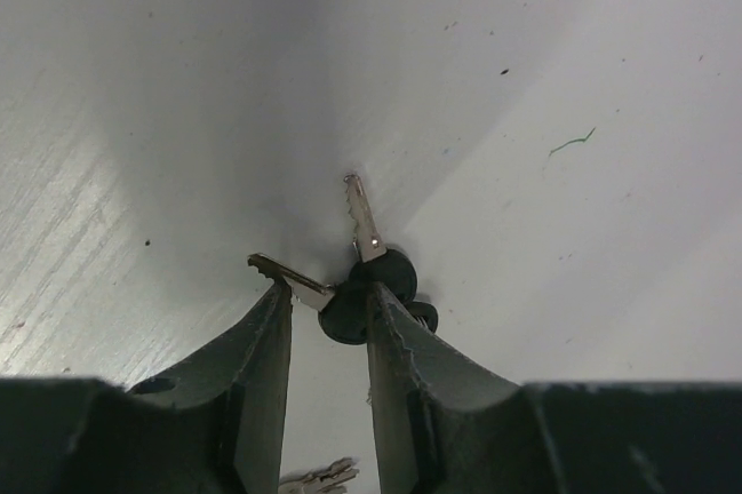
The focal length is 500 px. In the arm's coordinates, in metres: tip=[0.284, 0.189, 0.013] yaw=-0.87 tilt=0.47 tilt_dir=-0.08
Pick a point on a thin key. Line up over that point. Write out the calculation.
Thin key: pixel (369, 247)
Where the gripper would land: (321, 280)
Gap right in the image ≈ 0.015 m
Gap up in the image ≈ 0.010 m
Image right, in the arm's axes = (cos(yaw), sin(yaw)) = (cos(-0.87), sin(-0.87)) = (0.645, -0.764)
Image up, in the arm's axes = (-sin(yaw), cos(yaw)) = (0.764, 0.645)
Move = gap right · image right + gap up · image up = 0.015 · (0.645, -0.764) + 0.010 · (0.764, 0.645) = (0.017, -0.005) m
Goal = tip + move = (0.284, 0.189) + (0.017, -0.005) = (0.301, 0.184) m
Distance to move = √(0.017² + (-0.005)²) = 0.018 m
Lined up before the move (within 0.02 m)? 0.018 < 0.02, so yes
